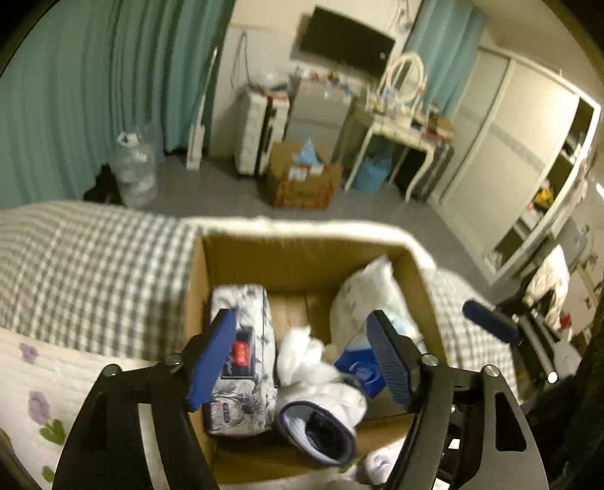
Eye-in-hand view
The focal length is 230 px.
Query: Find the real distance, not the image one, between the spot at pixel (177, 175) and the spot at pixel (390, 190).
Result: approximately 1.93 meters
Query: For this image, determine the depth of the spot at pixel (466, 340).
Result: approximately 0.30 meters
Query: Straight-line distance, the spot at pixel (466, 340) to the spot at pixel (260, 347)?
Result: approximately 0.35 meters
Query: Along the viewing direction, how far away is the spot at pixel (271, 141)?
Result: approximately 1.45 meters
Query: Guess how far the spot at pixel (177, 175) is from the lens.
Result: approximately 1.52 meters
